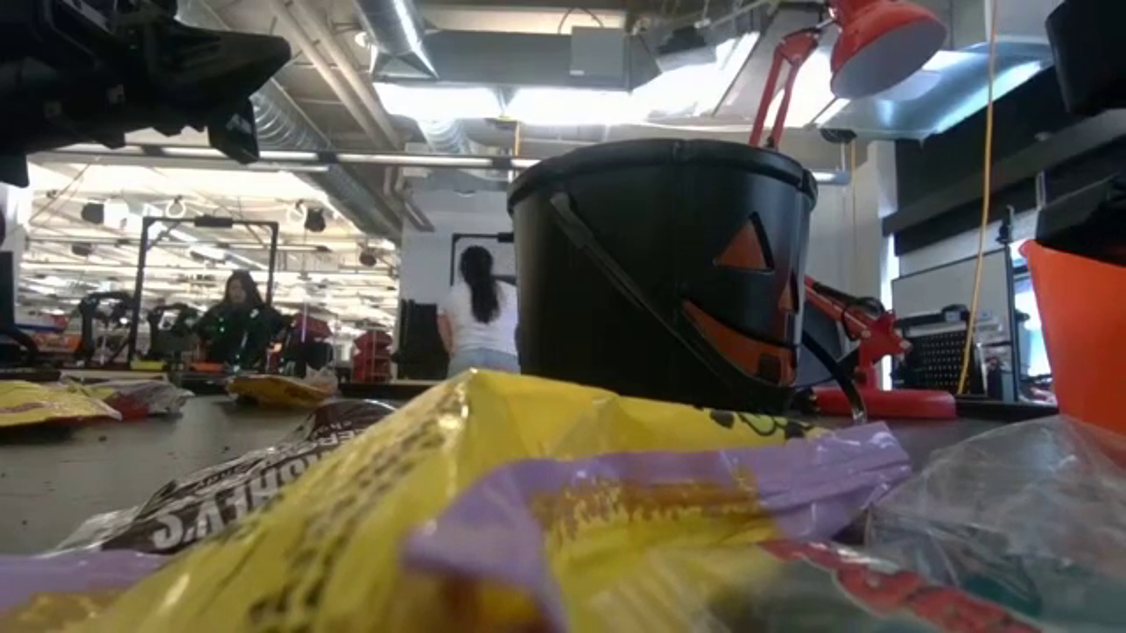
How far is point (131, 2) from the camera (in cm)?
38.0
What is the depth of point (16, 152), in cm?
38.8
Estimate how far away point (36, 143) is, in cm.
38.2
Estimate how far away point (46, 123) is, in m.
0.370
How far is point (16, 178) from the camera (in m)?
0.391
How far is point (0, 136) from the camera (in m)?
0.372
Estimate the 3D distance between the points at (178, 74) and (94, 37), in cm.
4.2
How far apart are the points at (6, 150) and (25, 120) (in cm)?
3.7
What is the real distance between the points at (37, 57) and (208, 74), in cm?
10.7
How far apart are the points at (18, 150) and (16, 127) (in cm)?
2.6
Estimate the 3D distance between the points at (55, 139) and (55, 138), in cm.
0.2
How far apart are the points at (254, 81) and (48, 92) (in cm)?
11.9
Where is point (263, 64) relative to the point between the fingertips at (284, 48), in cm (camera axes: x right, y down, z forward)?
-1.2, 1.2, -0.4
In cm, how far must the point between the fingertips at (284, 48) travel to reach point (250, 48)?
2.0
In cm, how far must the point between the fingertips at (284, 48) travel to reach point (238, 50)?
2.7
